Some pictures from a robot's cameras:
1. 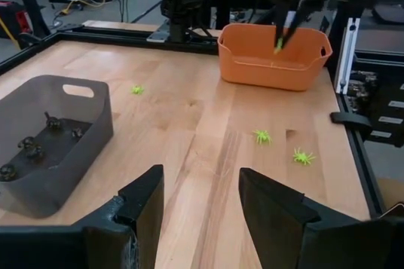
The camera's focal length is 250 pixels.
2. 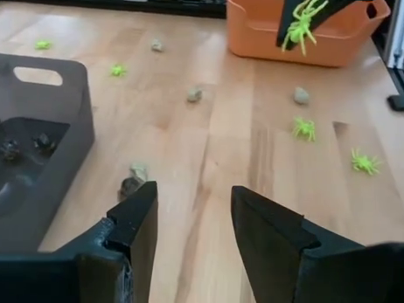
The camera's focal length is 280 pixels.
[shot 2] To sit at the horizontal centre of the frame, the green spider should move left.
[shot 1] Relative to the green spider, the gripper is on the left.
